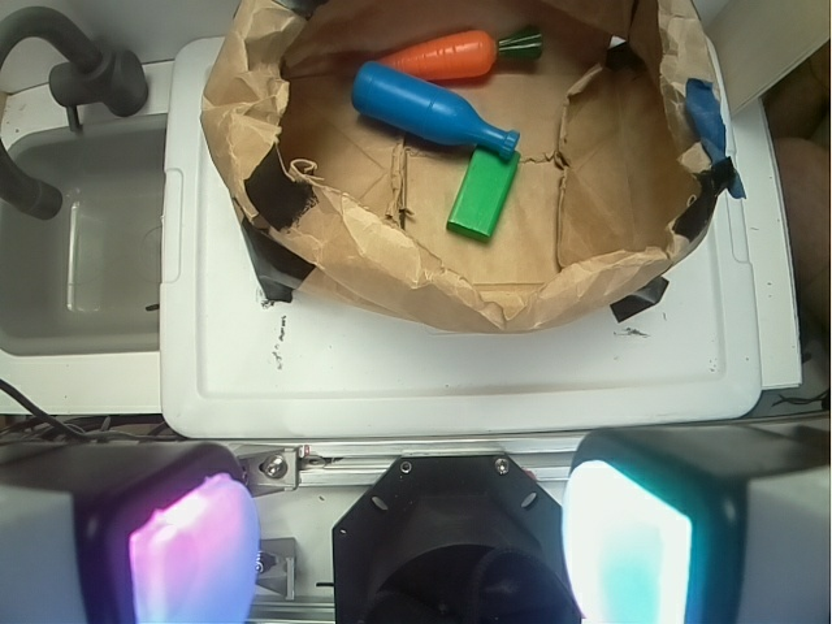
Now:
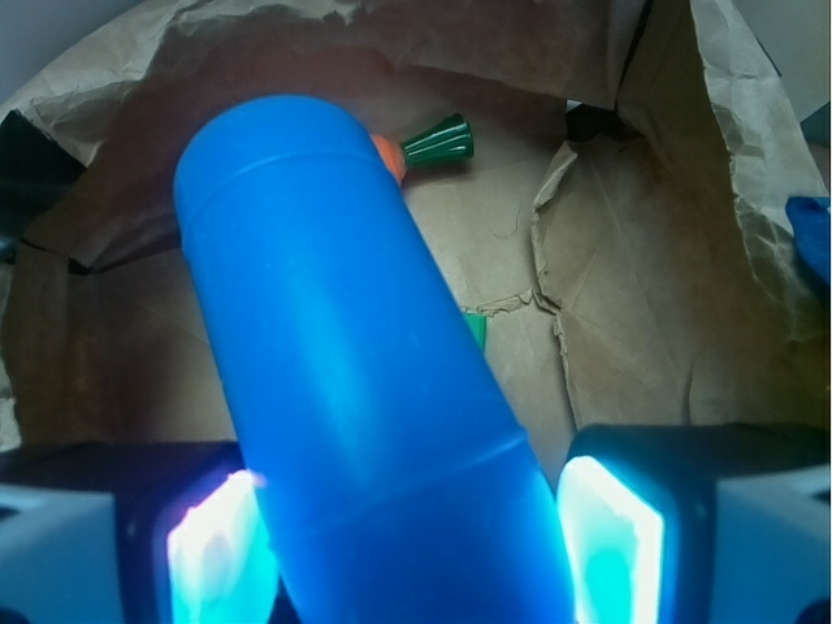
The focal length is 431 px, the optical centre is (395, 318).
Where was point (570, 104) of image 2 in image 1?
[612, 43]
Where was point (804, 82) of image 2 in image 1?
[770, 61]
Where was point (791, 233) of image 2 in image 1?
[684, 95]
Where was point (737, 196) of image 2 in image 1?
[661, 75]
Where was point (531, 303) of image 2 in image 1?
[551, 161]
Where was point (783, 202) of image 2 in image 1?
[684, 80]
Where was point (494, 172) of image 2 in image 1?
[551, 77]
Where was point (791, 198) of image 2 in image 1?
[689, 79]
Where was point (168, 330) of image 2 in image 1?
[322, 123]
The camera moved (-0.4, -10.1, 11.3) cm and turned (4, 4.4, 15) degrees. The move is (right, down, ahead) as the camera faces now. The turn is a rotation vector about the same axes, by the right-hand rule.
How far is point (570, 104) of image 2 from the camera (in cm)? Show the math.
Match in image 1: (612, 43)
Lens distortion: too large to triangulate
Estimated depth: about 19.3 cm
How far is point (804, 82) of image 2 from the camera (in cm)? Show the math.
Match in image 1: (770, 61)
Lens distortion: too large to triangulate
Estimated depth: about 16.4 cm
